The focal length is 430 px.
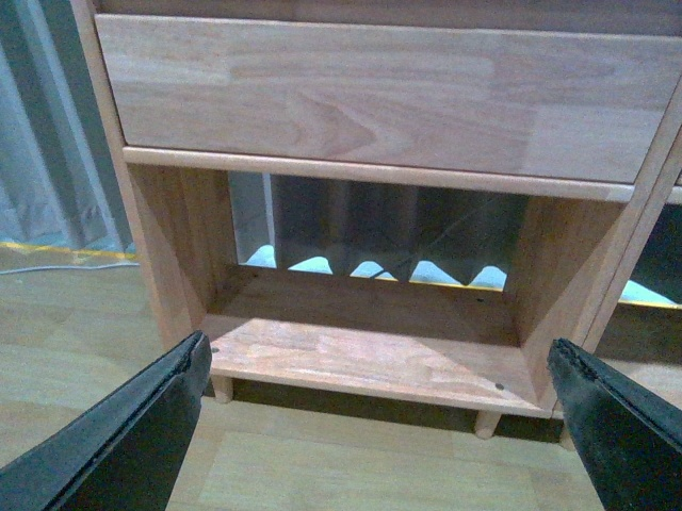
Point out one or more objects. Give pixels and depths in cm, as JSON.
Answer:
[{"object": "pale wood floor", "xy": [321, 468], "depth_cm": 70.1}]

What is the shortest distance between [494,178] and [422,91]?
116 millimetres

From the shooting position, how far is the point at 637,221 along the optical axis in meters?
0.438

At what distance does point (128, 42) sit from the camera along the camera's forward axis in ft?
1.377

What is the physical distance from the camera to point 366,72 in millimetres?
399

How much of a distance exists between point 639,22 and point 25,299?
1.342 meters

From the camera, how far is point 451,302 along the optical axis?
2.764ft

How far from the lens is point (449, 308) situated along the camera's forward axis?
2.705 feet

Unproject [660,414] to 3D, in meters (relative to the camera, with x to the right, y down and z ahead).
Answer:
(0.056, 0.027, 0.073)

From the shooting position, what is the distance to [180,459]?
0.088m

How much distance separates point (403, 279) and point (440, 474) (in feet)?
1.225

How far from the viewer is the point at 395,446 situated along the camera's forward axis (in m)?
0.740

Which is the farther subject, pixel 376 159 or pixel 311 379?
pixel 311 379

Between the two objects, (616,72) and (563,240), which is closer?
(616,72)

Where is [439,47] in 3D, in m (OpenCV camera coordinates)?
(0.089, -0.192, 0.379)

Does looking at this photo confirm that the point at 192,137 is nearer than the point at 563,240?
Yes

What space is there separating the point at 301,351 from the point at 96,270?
806mm

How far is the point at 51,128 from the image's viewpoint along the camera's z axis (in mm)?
972
